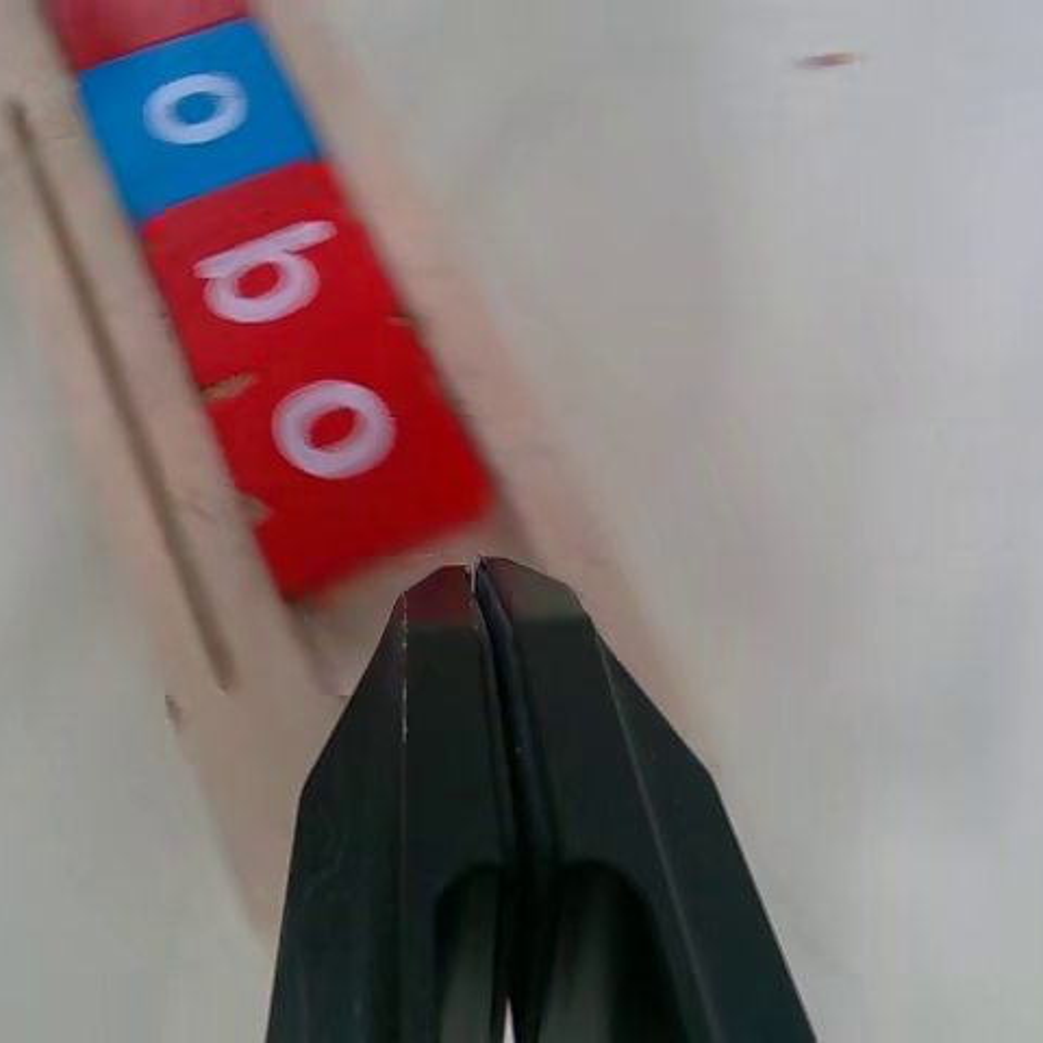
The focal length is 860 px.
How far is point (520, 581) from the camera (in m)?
0.082
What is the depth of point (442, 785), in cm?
6.1
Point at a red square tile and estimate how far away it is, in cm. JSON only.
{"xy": [266, 266], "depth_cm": 11.5}
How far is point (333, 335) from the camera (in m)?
0.112
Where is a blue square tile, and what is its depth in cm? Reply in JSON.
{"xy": [194, 114], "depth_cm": 12.5}
